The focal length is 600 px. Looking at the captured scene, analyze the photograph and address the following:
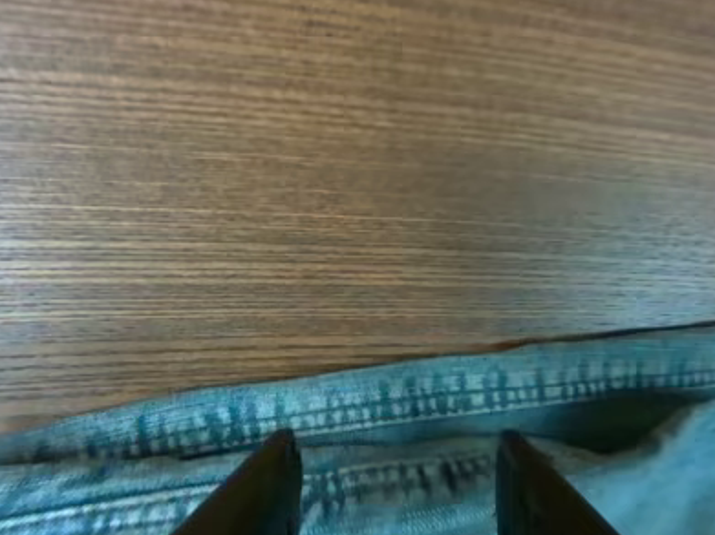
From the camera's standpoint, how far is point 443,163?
6.64 inches

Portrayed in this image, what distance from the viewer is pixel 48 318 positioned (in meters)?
0.151

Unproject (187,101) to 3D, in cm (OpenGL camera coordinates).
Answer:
(-4.3, 4.3, -15.5)

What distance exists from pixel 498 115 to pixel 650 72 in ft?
0.183

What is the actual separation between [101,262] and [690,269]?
0.176m

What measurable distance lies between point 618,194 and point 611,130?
2.0 cm

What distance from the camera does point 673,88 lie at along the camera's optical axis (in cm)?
18.3

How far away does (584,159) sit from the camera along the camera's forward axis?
0.178 meters

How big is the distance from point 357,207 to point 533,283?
0.058 meters

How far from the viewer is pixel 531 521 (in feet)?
0.229

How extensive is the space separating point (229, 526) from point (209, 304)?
9.7 cm

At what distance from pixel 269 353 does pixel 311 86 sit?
0.238ft

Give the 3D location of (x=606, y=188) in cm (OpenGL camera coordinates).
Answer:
(7.8, 2.5, -18.0)

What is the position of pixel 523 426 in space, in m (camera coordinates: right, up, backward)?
(0.050, -0.047, -0.175)

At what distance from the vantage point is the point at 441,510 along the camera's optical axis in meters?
0.158

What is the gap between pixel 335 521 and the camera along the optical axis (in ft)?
0.506

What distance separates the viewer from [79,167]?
0.150 m

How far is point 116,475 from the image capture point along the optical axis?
0.150 m

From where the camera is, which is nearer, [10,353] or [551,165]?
[10,353]

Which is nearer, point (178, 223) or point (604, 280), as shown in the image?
point (178, 223)

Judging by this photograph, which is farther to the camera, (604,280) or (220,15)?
(604,280)
